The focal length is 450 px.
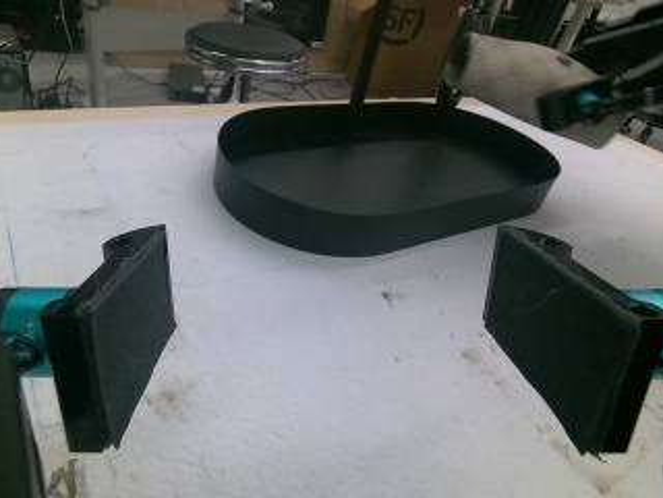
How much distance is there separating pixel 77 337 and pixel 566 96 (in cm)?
29.8

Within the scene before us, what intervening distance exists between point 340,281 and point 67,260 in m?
0.145

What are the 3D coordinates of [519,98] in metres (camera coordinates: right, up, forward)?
(0.118, 0.095, 0.295)

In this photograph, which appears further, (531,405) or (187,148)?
(187,148)

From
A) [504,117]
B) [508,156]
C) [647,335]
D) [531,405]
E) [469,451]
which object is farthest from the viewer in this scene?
[504,117]

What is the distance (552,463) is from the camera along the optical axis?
0.190m

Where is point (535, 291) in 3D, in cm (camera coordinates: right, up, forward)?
(4.0, -0.8, 9.4)

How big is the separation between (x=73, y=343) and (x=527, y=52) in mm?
309

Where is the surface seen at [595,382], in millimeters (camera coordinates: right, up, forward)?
(44, -22, 79)

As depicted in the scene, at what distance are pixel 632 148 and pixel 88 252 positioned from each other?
673 mm

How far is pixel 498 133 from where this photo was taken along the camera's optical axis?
1.435 feet

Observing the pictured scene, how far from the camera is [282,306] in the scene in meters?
0.228

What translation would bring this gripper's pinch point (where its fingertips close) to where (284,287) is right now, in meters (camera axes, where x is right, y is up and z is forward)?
(-0.024, -0.013, 0.125)

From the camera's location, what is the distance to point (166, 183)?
0.975ft

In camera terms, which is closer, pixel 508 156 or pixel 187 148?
pixel 187 148

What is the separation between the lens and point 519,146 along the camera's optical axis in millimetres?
429

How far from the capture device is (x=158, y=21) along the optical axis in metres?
1.958

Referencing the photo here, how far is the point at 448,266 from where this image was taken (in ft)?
0.953

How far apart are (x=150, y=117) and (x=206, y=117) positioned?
0.165 feet

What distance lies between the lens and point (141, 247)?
85 millimetres

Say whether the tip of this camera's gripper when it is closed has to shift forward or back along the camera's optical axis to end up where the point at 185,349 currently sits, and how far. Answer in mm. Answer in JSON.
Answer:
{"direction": "forward", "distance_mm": 78}

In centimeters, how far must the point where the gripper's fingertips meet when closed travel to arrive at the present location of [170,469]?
9.5

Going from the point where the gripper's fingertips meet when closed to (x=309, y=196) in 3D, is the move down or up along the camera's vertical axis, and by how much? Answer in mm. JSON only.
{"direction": "up", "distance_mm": 45}

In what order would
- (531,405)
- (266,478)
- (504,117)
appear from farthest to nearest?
(504,117) → (531,405) → (266,478)

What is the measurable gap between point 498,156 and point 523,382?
270 mm

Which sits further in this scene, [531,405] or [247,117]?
[247,117]

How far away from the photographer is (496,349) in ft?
0.783
